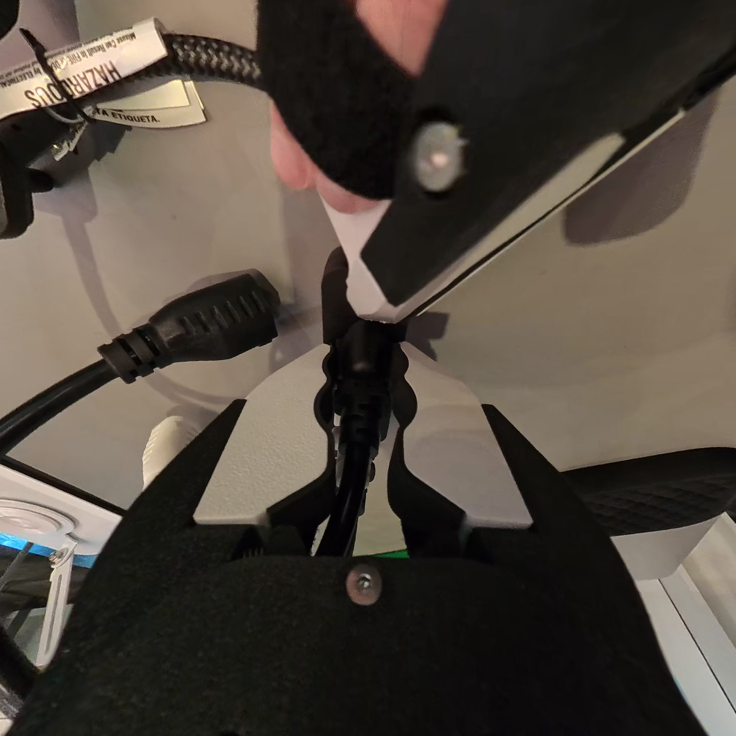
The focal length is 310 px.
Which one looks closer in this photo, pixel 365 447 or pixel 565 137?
pixel 565 137

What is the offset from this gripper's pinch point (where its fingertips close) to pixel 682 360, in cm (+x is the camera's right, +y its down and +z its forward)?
(18.7, 0.4, 3.9)

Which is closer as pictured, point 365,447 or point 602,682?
point 602,682

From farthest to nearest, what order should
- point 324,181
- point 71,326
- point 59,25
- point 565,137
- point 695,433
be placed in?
point 695,433
point 71,326
point 59,25
point 324,181
point 565,137

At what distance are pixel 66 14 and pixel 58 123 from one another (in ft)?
0.096

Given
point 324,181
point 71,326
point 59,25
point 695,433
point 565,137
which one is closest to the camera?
point 565,137

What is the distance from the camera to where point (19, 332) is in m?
0.171

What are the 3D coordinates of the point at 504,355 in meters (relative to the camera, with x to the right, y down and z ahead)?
(0.080, -0.008, 0.182)

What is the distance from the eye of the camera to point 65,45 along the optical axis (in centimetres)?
9.6

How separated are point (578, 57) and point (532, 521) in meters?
0.070

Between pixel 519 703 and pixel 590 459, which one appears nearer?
pixel 519 703

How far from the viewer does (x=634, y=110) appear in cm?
3.1

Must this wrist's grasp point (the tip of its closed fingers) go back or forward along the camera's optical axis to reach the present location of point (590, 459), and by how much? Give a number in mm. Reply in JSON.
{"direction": "forward", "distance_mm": 113}

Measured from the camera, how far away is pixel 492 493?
0.223 feet

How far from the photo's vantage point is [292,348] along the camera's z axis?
0.587 ft

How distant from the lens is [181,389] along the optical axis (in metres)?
0.202

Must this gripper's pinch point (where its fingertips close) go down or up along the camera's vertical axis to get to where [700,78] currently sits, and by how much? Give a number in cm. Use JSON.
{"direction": "up", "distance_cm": 2.5}

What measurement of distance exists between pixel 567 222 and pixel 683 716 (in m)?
0.147

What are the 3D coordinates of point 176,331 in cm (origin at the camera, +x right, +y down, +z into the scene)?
(-7.4, -1.4, 11.9)

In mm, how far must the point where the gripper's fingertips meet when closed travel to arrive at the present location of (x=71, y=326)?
162

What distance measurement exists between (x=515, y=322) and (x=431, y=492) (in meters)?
0.129

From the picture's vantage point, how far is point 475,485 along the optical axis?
0.228 feet

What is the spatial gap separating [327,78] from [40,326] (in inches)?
8.42

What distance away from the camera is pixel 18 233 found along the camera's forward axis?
0.106 m

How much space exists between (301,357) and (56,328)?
15.7cm

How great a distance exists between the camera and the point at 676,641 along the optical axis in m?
1.804

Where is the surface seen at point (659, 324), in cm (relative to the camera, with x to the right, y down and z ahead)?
(15.7, -2.3, 16.6)
